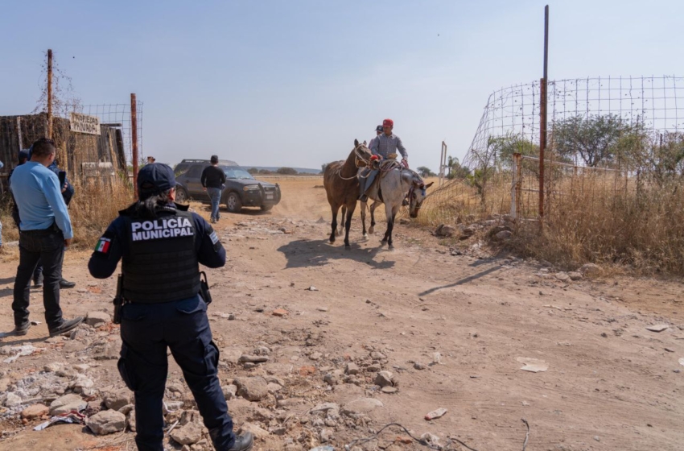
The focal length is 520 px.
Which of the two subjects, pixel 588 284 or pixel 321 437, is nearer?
pixel 321 437

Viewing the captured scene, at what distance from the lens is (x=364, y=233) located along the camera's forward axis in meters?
11.9

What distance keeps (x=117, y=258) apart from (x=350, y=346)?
2.80 m

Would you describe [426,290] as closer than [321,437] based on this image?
No

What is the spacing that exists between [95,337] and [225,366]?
1834 mm

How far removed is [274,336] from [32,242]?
2.80 m

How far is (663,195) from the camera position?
8820 millimetres

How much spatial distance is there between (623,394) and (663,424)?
1.63 ft

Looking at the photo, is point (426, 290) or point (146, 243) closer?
point (146, 243)

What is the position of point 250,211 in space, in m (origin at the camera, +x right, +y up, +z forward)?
(-3.19, 0.49, 18.02)

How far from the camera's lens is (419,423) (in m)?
3.92

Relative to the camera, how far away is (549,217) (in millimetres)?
9602

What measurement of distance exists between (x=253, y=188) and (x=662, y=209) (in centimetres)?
1182

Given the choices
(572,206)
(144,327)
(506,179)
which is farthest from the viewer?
(506,179)

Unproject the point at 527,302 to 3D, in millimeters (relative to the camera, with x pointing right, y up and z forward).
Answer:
(2544, -1054, 7066)

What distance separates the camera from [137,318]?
3143mm

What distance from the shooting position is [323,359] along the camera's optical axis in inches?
200

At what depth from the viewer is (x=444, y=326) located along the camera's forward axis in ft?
20.1

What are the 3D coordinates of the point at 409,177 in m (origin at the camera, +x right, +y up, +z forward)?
(1.37, 0.96, 10.38)

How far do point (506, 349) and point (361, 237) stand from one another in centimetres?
680

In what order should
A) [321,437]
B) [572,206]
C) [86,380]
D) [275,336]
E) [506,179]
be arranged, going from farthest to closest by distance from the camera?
[506,179] → [572,206] → [275,336] → [86,380] → [321,437]

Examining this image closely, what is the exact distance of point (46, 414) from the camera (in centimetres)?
413

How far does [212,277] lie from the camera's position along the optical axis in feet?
27.1
